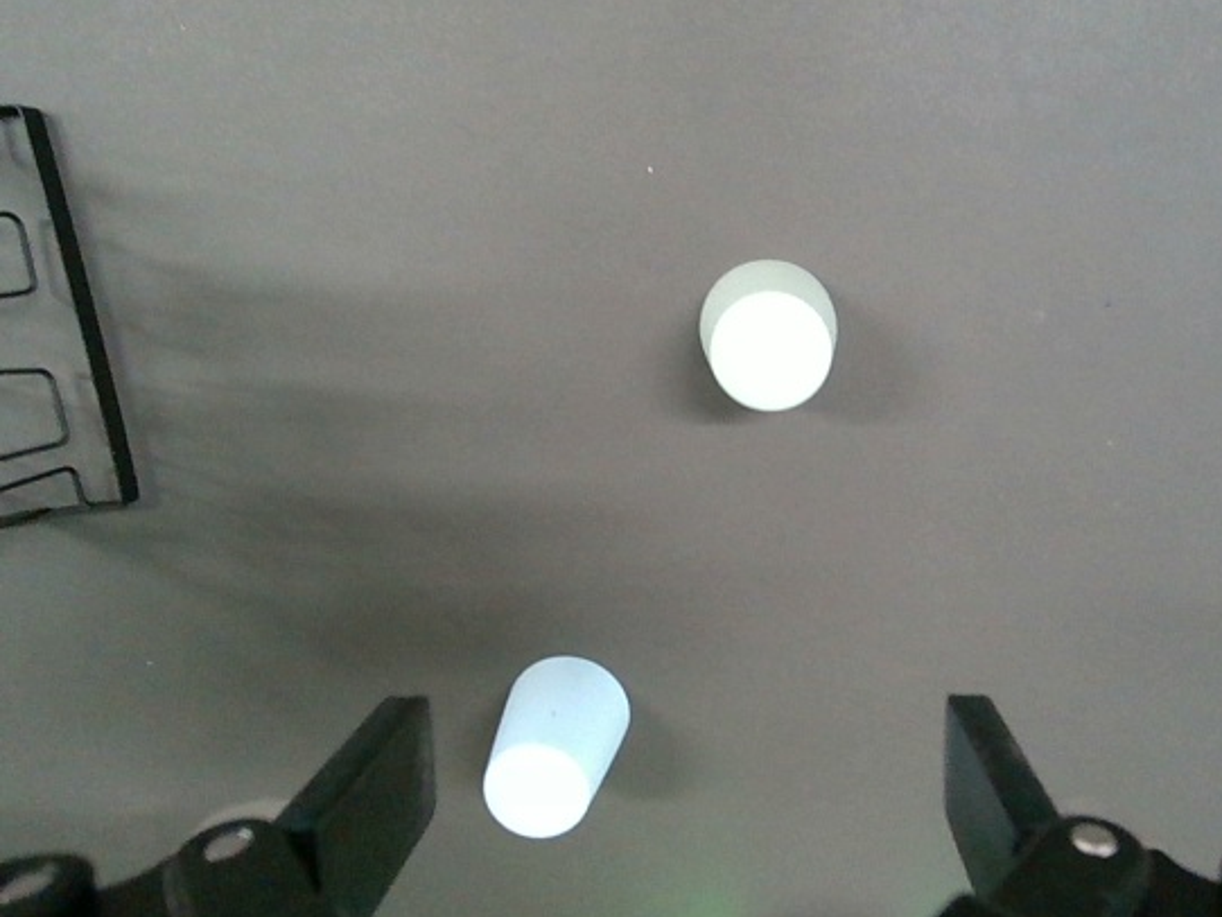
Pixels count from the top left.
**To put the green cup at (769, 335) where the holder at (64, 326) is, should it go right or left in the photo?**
Left.

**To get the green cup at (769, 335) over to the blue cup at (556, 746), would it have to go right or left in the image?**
Left.

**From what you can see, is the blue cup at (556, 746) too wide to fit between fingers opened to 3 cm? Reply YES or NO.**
YES.

